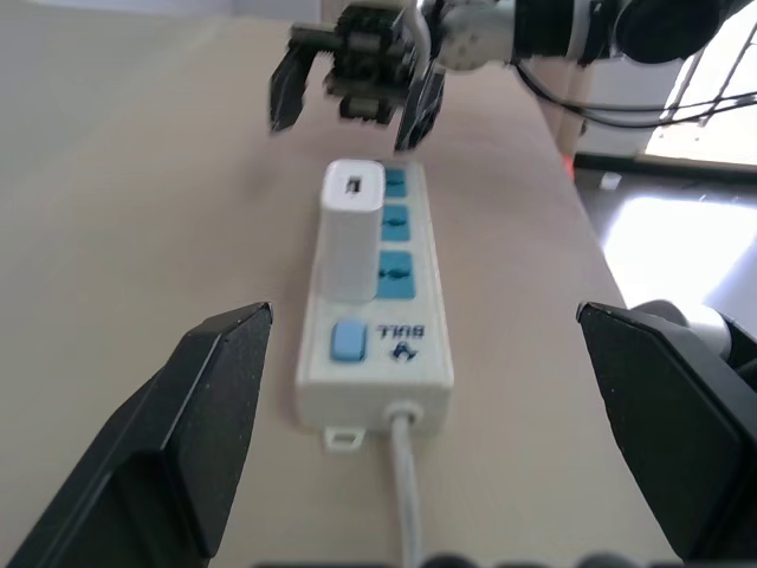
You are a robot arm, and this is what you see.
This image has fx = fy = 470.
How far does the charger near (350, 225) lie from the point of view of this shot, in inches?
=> ~6.8 inches.
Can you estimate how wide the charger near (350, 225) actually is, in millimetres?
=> ~23 millimetres.
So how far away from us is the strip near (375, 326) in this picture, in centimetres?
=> ~18.9 centimetres.
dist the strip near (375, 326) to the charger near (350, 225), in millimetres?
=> ~43 millimetres.
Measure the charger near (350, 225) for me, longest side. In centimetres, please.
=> ~5.8 centimetres.
